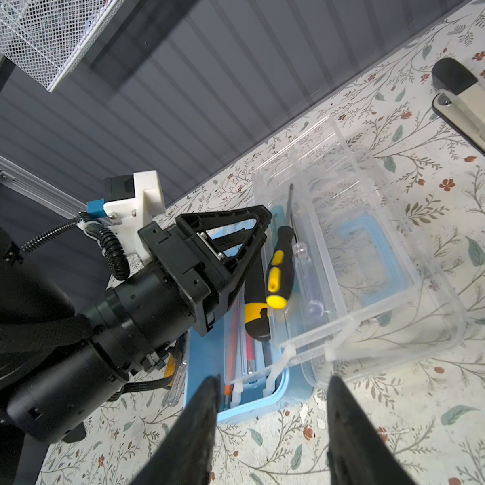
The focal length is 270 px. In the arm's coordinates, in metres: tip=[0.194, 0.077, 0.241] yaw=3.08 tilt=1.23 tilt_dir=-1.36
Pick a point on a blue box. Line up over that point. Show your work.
Blue box: at (255, 407)
Going straight down, the gripper lands at: (424, 436)
Error right in the picture ≈ -0.137 m
Error up in the picture ≈ 0.026 m
Picture right, in the arm's axes = (cos(yaw), sin(yaw)) = (cos(3.08), sin(3.08)) = (-0.998, 0.062)
Picture up, in the arm's axes = (-sin(yaw), cos(yaw)) = (-0.062, -0.998)
Move = error right × picture right + error up × picture up = -0.137 × (-0.998, 0.062) + 0.026 × (-0.062, -0.998) = (0.135, -0.034) m
Target = tip + move = (0.194, 0.077) + (0.135, -0.034) = (0.329, 0.043) m
Length of the move = √(0.135² + (-0.034)²) = 0.139 m
Lined up before moving (within 0.02 m)? 0.139 ≥ 0.02, so no
